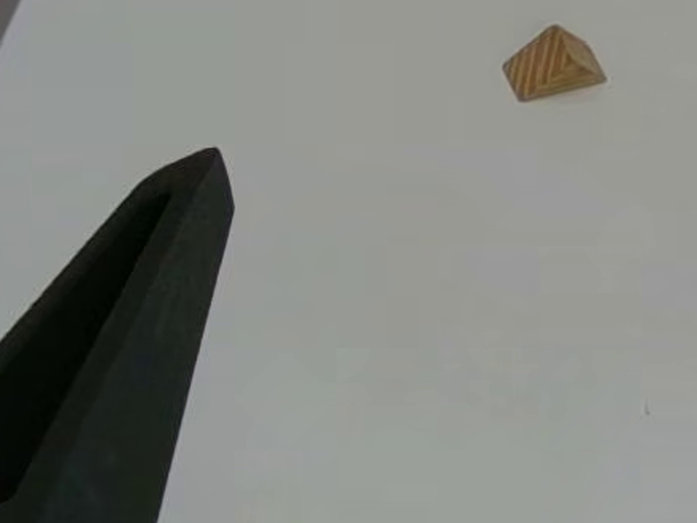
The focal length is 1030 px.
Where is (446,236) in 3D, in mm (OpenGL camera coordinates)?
(45, 11, -457)

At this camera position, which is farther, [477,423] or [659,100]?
[659,100]

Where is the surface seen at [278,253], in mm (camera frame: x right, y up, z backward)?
(-28, 4, -456)

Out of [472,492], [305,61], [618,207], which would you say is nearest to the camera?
[472,492]

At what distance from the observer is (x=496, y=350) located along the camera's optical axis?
16.95 inches

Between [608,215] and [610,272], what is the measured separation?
0.029 metres

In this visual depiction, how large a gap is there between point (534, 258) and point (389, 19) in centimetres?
14.9

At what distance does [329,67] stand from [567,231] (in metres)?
0.141

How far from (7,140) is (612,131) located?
0.898ft

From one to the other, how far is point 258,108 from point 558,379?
188mm

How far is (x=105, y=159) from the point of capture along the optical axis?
48.1 cm

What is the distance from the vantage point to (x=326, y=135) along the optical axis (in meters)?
0.484

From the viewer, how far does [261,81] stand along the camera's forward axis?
49.8 centimetres

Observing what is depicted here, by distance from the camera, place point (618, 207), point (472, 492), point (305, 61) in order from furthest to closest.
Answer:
1. point (305, 61)
2. point (618, 207)
3. point (472, 492)

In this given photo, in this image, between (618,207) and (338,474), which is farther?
(618,207)

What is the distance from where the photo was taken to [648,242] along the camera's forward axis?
17.75 inches

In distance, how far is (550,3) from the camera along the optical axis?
20.36 inches

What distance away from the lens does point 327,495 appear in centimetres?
40.6

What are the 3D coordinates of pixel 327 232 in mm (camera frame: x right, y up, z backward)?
(-7, 13, -460)

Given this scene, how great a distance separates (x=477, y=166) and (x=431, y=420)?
0.408ft

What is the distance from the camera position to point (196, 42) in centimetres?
51.1

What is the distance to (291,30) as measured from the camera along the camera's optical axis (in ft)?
1.681
